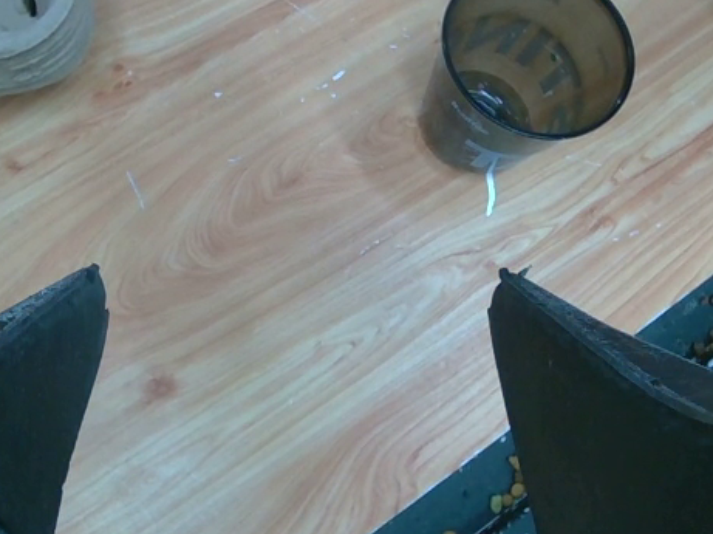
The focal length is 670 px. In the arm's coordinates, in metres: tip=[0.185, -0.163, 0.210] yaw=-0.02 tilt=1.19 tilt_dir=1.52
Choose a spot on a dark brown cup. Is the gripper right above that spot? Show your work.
Dark brown cup: at (531, 81)
Spot straight below the gripper: (273, 359)
Error right in the picture ≈ 0.138 m
Error up in the picture ≈ 0.149 m
Picture right, in the arm's axes = (cos(yaw), sin(yaw)) = (cos(-0.02), sin(-0.02)) = (1.000, -0.020)
Picture up, in the arm's axes = (-sin(yaw), cos(yaw)) = (0.020, 1.000)
Move = error right × picture right + error up × picture up = 0.138 × (1.000, -0.020) + 0.149 × (0.020, 1.000) = (0.141, 0.146) m
Goal = tip + move = (0.185, -0.163) + (0.141, 0.146) = (0.326, -0.017) m
Distance to move = √(0.141² + 0.146²) = 0.203 m
Lined up (within 0.02 m)? 0.203 ≥ 0.02, so no
